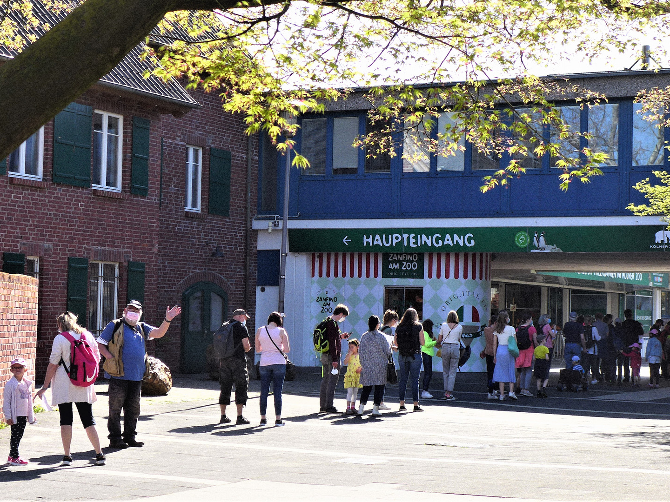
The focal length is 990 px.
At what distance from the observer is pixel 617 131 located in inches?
904

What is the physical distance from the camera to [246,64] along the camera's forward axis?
10.4 m

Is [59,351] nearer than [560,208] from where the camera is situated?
Yes

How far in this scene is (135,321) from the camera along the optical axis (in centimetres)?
1125

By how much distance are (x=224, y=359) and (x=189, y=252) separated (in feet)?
35.5

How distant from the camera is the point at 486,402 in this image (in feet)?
59.0

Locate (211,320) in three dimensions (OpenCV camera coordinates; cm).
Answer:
(-313, 176, 2509)

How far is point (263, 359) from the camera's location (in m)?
13.8

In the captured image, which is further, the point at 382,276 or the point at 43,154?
the point at 382,276

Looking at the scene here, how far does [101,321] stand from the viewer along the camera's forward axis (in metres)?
20.7

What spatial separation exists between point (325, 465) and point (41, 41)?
582 cm

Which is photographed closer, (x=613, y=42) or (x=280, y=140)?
(x=613, y=42)

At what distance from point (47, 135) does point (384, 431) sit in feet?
32.6

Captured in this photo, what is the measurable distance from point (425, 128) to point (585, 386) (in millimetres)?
11284

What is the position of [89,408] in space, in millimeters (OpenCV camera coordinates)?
(-2437, 1566, 9934)

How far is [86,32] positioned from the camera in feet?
17.9

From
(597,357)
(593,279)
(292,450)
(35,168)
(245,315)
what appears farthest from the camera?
(593,279)

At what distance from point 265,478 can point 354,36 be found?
476 centimetres

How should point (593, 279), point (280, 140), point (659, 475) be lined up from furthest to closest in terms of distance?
point (593, 279)
point (280, 140)
point (659, 475)

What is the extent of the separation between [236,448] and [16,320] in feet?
12.3

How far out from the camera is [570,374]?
67.3 ft

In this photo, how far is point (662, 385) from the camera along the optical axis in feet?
77.1

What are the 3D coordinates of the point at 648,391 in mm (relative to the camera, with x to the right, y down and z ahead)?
(6949, 3108, 21612)
